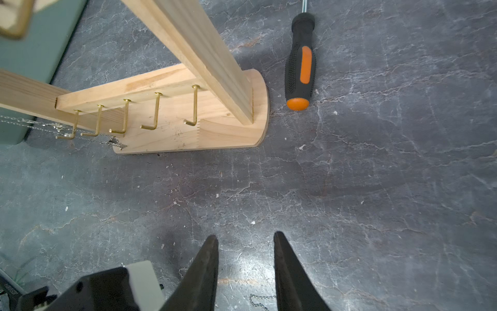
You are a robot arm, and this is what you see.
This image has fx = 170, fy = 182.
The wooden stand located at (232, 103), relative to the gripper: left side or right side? Left.
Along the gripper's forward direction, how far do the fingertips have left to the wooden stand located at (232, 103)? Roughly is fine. 4 in.
